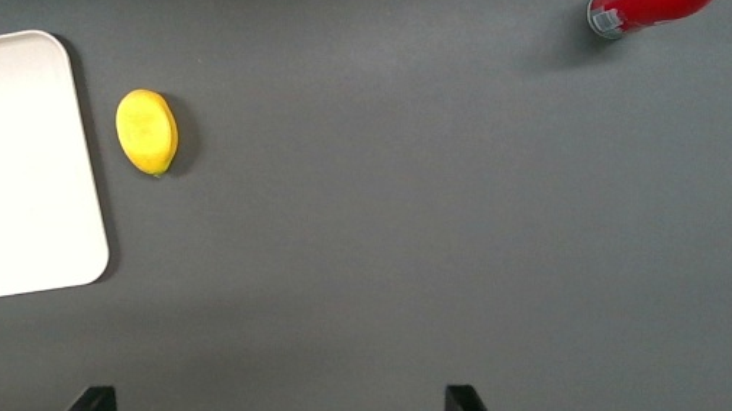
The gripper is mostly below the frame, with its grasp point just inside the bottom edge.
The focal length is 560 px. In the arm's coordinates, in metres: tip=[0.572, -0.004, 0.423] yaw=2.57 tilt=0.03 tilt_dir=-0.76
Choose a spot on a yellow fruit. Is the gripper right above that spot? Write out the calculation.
Yellow fruit: pixel (148, 132)
Going straight down, the gripper lands at: (314, 203)
Gap right in the picture ≈ -0.160 m
Gap up in the picture ≈ 0.079 m
Picture right, in the arm's axes = (cos(yaw), sin(yaw)) = (cos(2.57), sin(2.57)) = (-0.841, 0.541)
Picture up, in the arm's axes = (-sin(yaw), cos(yaw)) = (-0.541, -0.841)
Move = gap right × picture right + gap up × picture up = -0.160 × (-0.841, 0.541) + 0.079 × (-0.541, -0.841) = (0.092, -0.153) m
New position = tip + move = (0.572, -0.004) + (0.092, -0.153) = (0.664, -0.157) m
Length of the move = √(0.092² + (-0.153)²) = 0.179 m
Lined up (within 0.02 m)? 0.179 ≥ 0.02, so no
